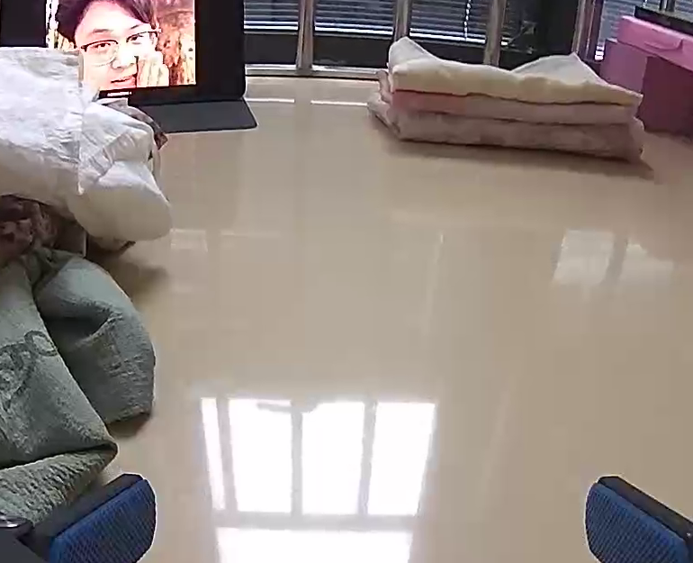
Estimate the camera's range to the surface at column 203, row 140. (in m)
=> 0.612 m
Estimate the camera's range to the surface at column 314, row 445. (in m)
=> 0.259 m
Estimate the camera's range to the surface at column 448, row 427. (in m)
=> 0.272 m
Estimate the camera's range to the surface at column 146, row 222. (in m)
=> 0.366 m
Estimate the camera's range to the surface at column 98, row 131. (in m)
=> 0.336 m
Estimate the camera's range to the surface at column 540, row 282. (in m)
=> 0.394 m
